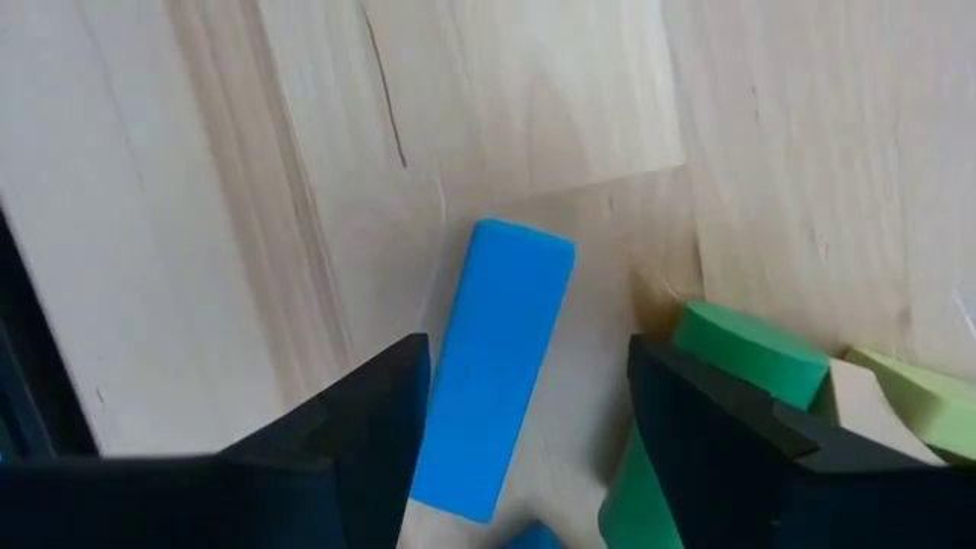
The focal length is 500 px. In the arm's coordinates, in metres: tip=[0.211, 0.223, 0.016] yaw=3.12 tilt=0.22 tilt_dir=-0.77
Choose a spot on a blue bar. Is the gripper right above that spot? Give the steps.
Blue bar: at (499, 366)
Where the gripper would land: (539, 346)
Error right in the picture ~ -0.009 m
Error up in the picture ~ -0.005 m
Picture right, in the arm's axes = (cos(yaw), sin(yaw)) = (cos(3.12), sin(3.12)) = (-1.000, 0.022)
Picture up, in the arm's axes = (-sin(yaw), cos(yaw)) = (-0.022, -1.000)
Move = error right * picture right + error up * picture up = -0.009 * (-1.000, 0.022) + (-0.005) * (-0.022, -1.000) = (0.009, 0.005) m
Goal = tip + move = (0.211, 0.223) + (0.009, 0.005) = (0.220, 0.228) m
Length of the move = sqrt(0.009**2 + 0.005**2) = 0.010 m
Lined up (within 0.02 m)? 0.010 < 0.02, so yes
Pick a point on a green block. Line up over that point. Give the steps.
Green block: at (749, 359)
Where the gripper would land: (539, 346)
Error right in the picture ~ 0.043 m
Error up in the picture ~ 0.003 m
Picture right, in the arm's axes = (cos(yaw), sin(yaw)) = (cos(3.12), sin(3.12)) = (-1.000, 0.022)
Picture up, in the arm's axes = (-sin(yaw), cos(yaw)) = (-0.022, -1.000)
Move = error right * picture right + error up * picture up = 0.043 * (-1.000, 0.022) + 0.003 * (-0.022, -1.000) = (-0.043, -0.002) m
Goal = tip + move = (0.211, 0.223) + (-0.043, -0.002) = (0.168, 0.221) m
Length of the move = sqrt((-0.043)**2 + (-0.002)**2) = 0.043 m
Lined up before moving (within 0.02 m)? 0.043 >= 0.02, so no
